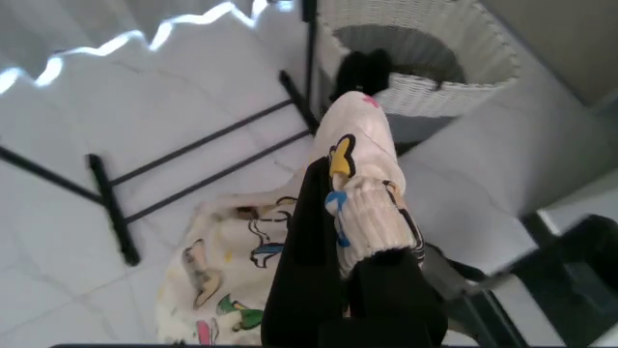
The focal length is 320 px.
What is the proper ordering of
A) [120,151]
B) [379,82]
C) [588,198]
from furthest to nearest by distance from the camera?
[120,151], [588,198], [379,82]

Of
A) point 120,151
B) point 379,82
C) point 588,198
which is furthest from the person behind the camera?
point 120,151

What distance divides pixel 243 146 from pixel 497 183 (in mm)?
909

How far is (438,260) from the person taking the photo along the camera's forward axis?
75.5 centimetres

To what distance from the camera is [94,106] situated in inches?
44.59

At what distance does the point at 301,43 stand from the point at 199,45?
1.349ft

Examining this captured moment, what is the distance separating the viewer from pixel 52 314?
34.94 inches

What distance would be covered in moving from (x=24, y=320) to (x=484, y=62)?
57.47 inches

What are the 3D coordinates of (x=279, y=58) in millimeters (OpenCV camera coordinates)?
(-111, -465, 1248)

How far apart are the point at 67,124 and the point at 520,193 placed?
162.9 cm

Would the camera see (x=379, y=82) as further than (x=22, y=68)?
No

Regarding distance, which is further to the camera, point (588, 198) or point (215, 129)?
point (215, 129)

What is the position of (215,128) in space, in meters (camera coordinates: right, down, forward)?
(-0.329, -0.169, 1.125)

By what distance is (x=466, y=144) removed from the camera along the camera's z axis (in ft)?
3.788

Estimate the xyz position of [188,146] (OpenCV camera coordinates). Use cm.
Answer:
(-41.4, -10.0, 109.3)

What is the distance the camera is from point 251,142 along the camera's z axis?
111.3cm

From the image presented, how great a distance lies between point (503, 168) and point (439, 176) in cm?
24.7

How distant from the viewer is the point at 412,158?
1.121 meters

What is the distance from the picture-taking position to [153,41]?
123.8 centimetres

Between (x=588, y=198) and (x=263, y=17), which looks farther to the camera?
(x=263, y=17)

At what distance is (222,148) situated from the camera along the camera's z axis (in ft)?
3.603

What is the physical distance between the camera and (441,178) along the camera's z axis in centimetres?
110.1

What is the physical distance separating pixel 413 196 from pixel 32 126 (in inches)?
53.54
